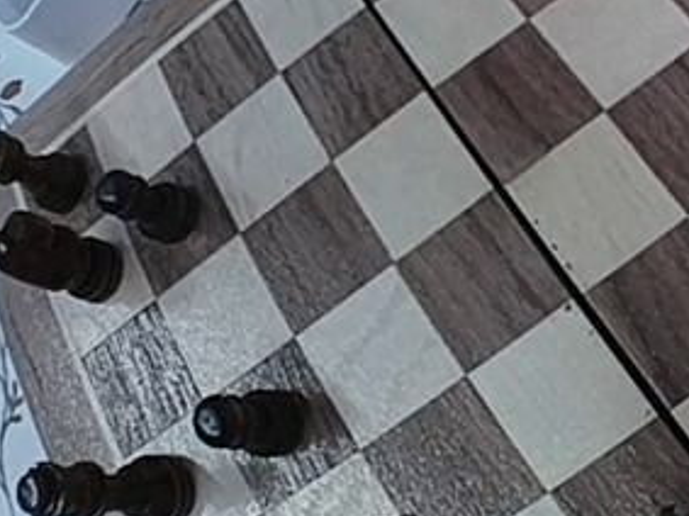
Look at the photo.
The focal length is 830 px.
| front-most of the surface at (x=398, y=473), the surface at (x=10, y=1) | the surface at (x=398, y=473) |
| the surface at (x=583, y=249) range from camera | 171 mm |
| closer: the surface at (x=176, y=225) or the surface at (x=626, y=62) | the surface at (x=626, y=62) |
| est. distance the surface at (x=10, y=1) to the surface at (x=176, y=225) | 156 mm |
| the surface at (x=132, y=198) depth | 194 mm |
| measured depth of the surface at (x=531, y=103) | 182 mm |
